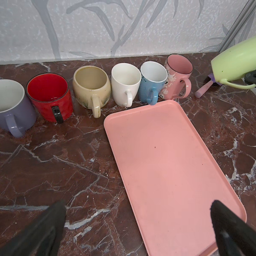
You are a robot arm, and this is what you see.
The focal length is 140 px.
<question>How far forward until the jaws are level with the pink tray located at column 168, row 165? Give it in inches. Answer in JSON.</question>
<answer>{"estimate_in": 10}</answer>
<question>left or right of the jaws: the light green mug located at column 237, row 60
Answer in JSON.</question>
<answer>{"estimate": "right"}</answer>
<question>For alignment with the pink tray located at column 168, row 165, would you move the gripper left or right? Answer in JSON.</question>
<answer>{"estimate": "right"}</answer>
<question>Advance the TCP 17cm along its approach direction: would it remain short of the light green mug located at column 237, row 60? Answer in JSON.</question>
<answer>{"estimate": true}</answer>
